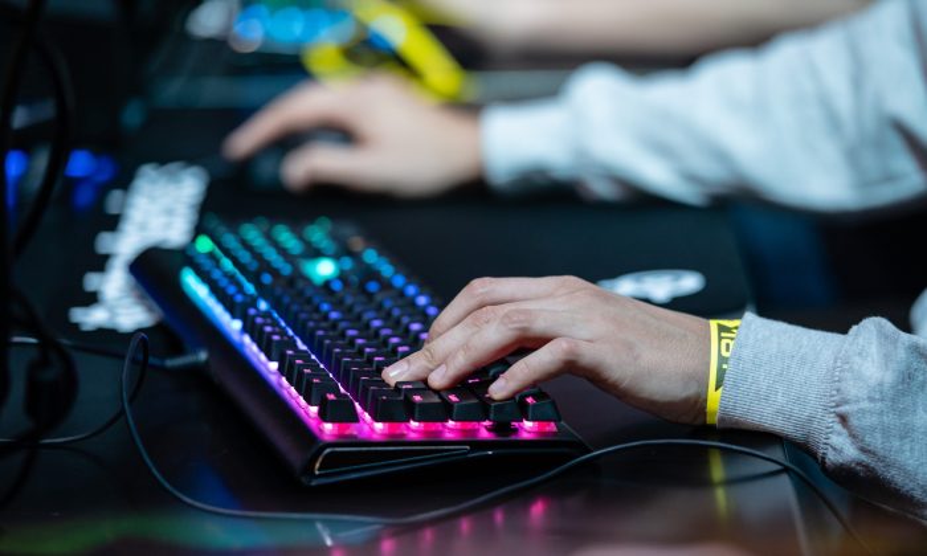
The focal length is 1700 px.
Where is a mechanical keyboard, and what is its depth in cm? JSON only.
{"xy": [337, 354], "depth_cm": 99.9}
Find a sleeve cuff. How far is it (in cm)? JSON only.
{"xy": [781, 381], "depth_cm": 98.3}
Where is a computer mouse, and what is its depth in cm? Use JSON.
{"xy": [276, 154], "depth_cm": 163.6}
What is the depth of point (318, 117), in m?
1.636
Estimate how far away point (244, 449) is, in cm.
98.7
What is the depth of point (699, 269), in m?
1.288
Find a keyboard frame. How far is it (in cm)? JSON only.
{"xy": [289, 418], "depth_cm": 94.6}
